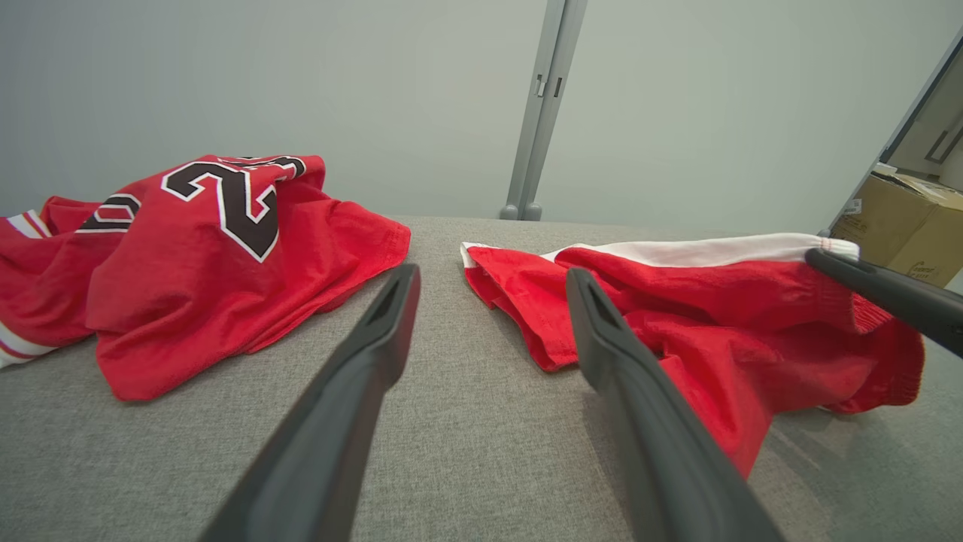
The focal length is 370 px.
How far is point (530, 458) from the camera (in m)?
0.186
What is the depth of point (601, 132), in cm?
69.9
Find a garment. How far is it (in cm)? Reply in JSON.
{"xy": [185, 268], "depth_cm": 18.0}
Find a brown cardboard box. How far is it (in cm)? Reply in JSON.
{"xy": [888, 204], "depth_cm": 84.8}
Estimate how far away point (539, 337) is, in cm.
23.5
